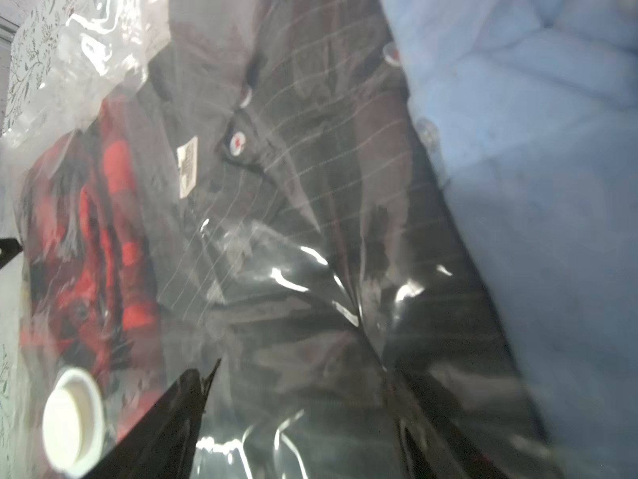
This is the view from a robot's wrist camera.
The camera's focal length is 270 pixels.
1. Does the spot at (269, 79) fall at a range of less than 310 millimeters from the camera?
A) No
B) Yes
B
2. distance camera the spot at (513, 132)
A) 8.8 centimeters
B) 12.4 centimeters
A
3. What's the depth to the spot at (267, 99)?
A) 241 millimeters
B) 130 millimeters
B
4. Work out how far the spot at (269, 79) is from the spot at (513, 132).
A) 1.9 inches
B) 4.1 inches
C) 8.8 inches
B
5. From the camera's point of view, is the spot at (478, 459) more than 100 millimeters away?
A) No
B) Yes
A
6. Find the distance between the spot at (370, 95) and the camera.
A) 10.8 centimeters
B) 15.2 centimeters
A
